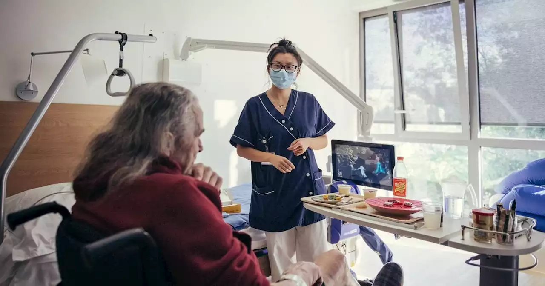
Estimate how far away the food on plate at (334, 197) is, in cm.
173.7
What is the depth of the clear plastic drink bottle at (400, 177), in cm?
172.3
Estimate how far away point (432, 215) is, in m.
1.370
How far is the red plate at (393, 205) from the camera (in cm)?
150.5
